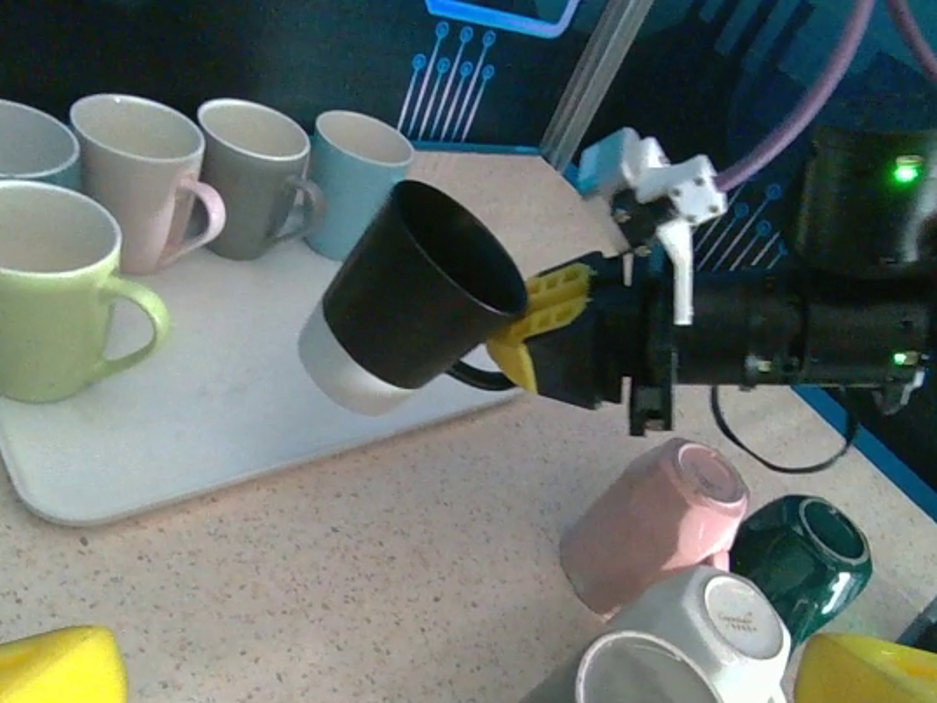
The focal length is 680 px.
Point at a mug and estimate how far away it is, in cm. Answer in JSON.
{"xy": [414, 304], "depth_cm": 31.2}
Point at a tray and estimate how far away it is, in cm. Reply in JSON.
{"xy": [222, 410], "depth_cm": 44.1}
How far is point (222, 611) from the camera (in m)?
0.354
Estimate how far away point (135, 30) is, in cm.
60.1
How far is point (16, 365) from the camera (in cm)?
36.6
